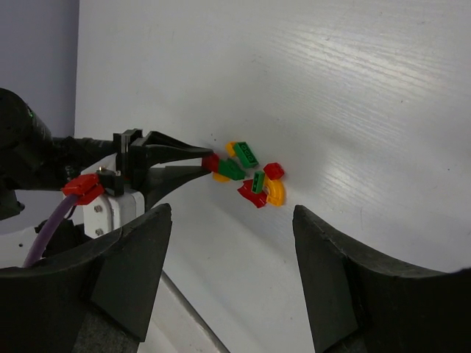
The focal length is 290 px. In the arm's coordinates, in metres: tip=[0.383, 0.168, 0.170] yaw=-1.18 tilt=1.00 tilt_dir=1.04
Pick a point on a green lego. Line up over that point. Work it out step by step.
Green lego: pixel (247, 158)
Going straight down, the gripper lands at: (355, 177)
Offset right in the image ≈ -0.121 m
Offset up in the image ≈ 0.011 m
Image right, in the arm's axes = (cos(yaw), sin(yaw)) = (cos(-1.18), sin(-1.18)) = (0.381, -0.925)
Image up, in the arm's axes = (-sin(yaw), cos(yaw)) = (0.925, 0.381)
Move = offset right * image right + offset up * image up = -0.121 * (0.381, -0.925) + 0.011 * (0.925, 0.381) = (-0.036, 0.116) m
Goal = tip + move = (0.383, 0.168) + (-0.036, 0.116) = (0.347, 0.284) m
Length of the move = sqrt((-0.036)^2 + 0.116^2) = 0.121 m
Lined up before moving (within 0.02 m)? 0.121 >= 0.02, so no
